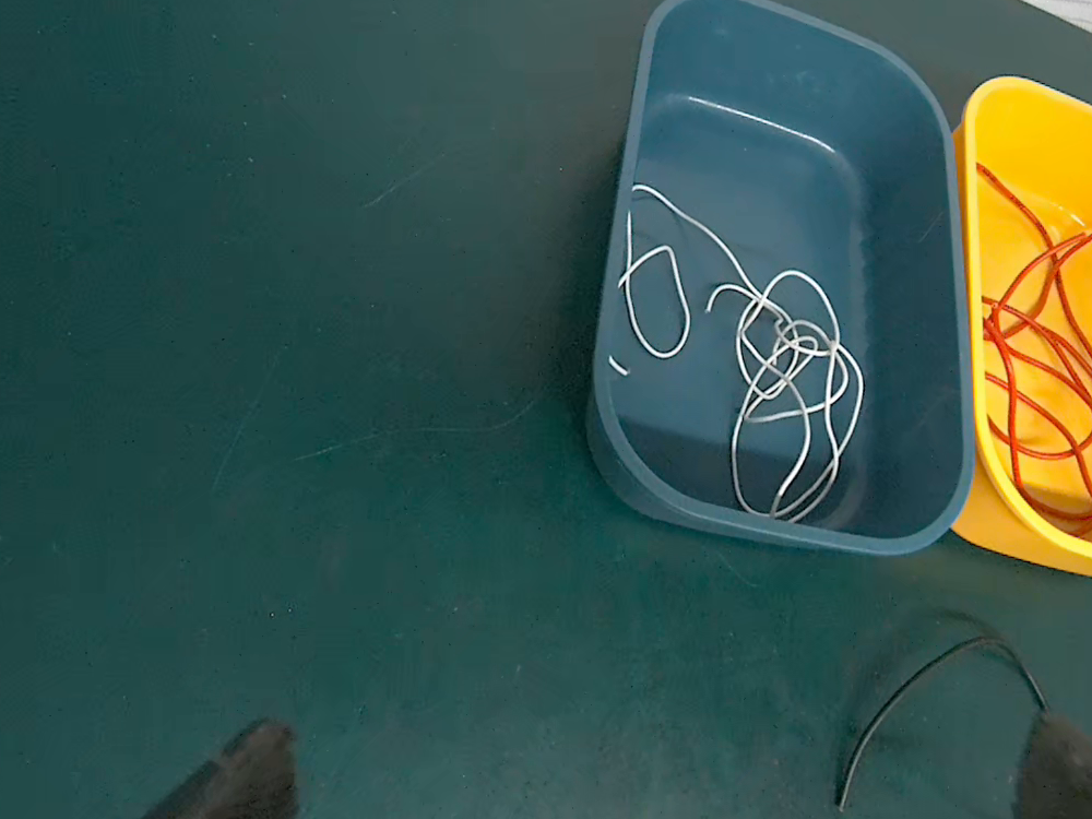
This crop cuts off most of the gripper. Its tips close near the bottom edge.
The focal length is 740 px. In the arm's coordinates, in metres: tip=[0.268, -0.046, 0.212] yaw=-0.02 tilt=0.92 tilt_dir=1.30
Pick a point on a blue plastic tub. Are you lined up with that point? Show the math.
Blue plastic tub: at (785, 126)
Going straight down, the gripper lands at: (474, 726)
Offset right in the picture ≈ 0.145 m
Offset up in the picture ≈ 0.283 m
Picture right, in the arm's axes = (cos(yaw), sin(yaw)) = (cos(-0.02), sin(-0.02)) = (1.000, -0.020)
Picture up, in the arm's axes = (-sin(yaw), cos(yaw)) = (0.020, 1.000)
Move = offset right × picture right + offset up × picture up = 0.145 × (1.000, -0.020) + 0.283 × (0.020, 1.000) = (0.151, 0.280) m
Goal = tip + move = (0.268, -0.046) + (0.151, 0.280) = (0.419, 0.234) m
Length of the move = √(0.151² + 0.280²) = 0.318 m
Lined up (within 0.02 m)? 0.318 ≥ 0.02, so no
